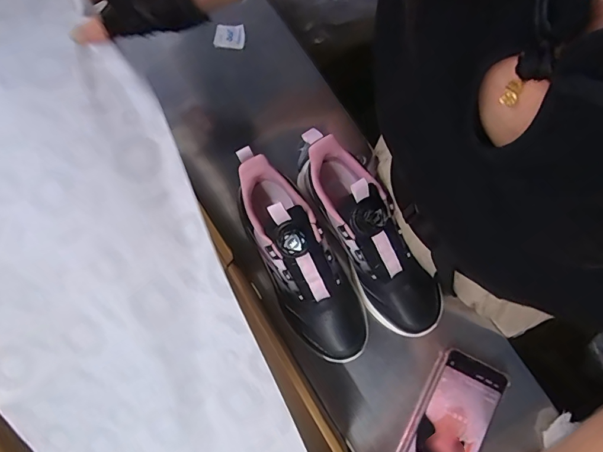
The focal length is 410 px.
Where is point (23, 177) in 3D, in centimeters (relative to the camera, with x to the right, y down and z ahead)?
(-27.7, -4.9, 40.8)

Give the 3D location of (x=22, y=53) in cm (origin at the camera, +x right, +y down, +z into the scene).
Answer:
(-27.9, -17.3, 40.9)

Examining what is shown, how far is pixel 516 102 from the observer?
205 mm

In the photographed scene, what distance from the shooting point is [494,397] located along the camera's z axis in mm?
482

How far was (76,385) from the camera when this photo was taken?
43.1cm

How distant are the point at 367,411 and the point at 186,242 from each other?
329 millimetres

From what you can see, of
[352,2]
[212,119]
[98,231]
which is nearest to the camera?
[98,231]

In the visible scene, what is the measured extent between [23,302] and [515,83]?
0.467m

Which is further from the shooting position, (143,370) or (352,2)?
(352,2)

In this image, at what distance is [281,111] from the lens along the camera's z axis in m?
0.722

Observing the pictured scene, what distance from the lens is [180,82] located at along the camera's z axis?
2.024 feet

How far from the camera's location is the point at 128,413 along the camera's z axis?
422mm

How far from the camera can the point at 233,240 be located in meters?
0.702

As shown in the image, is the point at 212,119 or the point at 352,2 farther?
the point at 352,2

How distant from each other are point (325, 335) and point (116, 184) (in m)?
0.276

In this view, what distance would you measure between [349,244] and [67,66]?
344 mm

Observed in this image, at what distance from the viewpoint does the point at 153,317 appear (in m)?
0.409

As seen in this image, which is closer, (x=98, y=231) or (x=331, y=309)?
(x=98, y=231)

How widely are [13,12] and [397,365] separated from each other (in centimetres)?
56.9

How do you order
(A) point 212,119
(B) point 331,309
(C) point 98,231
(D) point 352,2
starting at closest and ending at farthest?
1. (C) point 98,231
2. (B) point 331,309
3. (A) point 212,119
4. (D) point 352,2

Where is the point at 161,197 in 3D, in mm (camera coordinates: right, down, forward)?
(-140, -29, 409)

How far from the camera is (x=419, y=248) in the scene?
449mm

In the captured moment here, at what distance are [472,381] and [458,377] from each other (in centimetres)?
1.6
